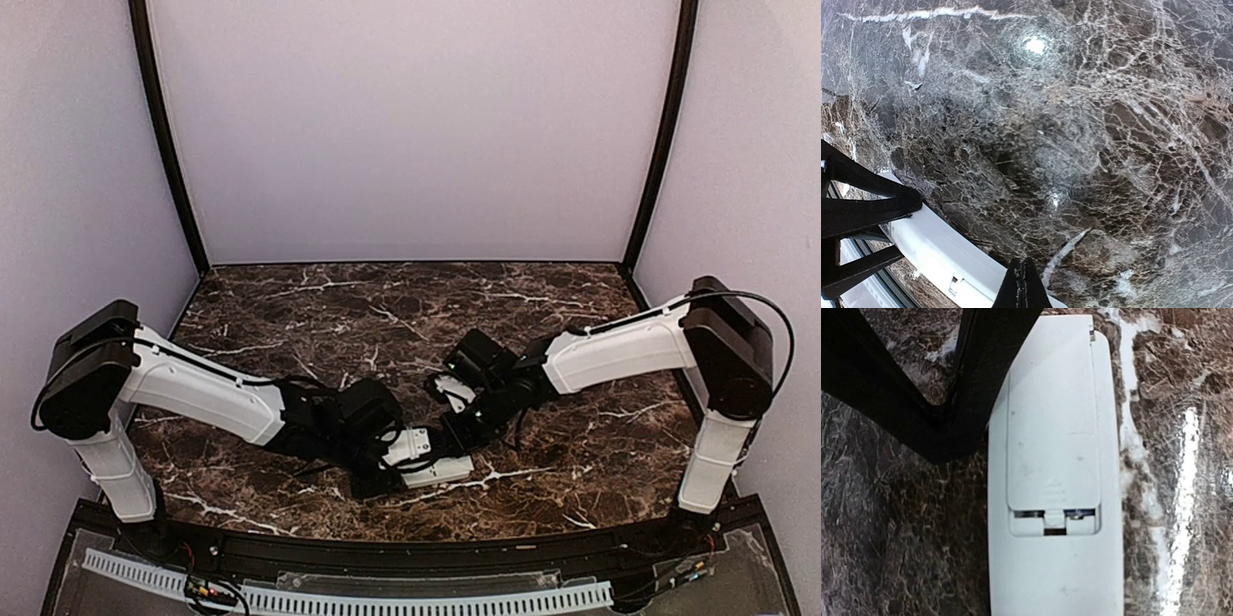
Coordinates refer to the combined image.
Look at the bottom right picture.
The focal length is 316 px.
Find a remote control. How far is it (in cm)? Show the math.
Location: (1057, 589)
Edge pixels: (988, 521), (1121, 521)
Apparent size = 1121 - 988 = 133 px
Physical size: about 3.4 cm
Depth = focal length * physical size / apparent size = 316 * 3.4 / 133 = 8.1 cm
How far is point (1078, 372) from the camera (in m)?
0.083
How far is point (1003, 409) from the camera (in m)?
0.083
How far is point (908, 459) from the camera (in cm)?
10.7
